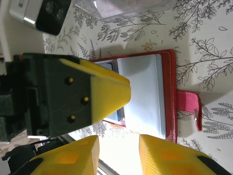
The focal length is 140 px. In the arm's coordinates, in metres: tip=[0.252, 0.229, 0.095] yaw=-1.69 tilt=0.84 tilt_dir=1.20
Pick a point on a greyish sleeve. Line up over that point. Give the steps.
Greyish sleeve: at (144, 95)
Where the gripper would land: (173, 109)
Gap right in the picture: about -0.036 m
Gap up in the picture: about 0.008 m
Picture right, in the arm's axes = (cos(yaw), sin(yaw)) = (cos(-1.69), sin(-1.69)) = (-0.119, -0.993)
Picture up, in the arm's axes = (-sin(yaw), cos(yaw)) = (0.993, -0.119)
Move = gap right * picture right + gap up * picture up = -0.036 * (-0.119, -0.993) + 0.008 * (0.993, -0.119) = (0.012, 0.035) m
New position = tip + move = (0.252, 0.229) + (0.012, 0.035) = (0.264, 0.264) m
Length of the move = sqrt(0.012^2 + 0.035^2) = 0.037 m
Already lined up (within 0.02 m)? 0.037 >= 0.02, so no
